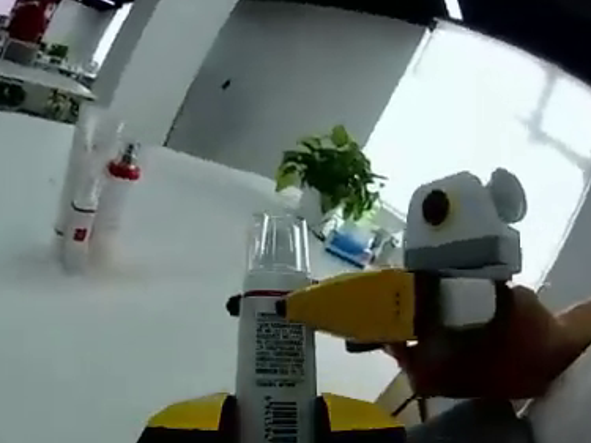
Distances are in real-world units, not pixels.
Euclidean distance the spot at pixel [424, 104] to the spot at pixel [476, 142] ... 1.7 ft.
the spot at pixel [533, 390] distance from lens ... 0.5 ft.
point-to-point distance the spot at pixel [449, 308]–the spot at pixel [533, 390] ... 0.4 ft.
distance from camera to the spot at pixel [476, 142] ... 7.3 ft.
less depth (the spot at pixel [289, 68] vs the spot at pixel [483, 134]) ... The spot at pixel [483, 134].
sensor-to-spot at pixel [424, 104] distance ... 8.0 ft.
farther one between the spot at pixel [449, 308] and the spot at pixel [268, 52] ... The spot at pixel [268, 52].
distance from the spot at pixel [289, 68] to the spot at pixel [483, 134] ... 6.1 ft.
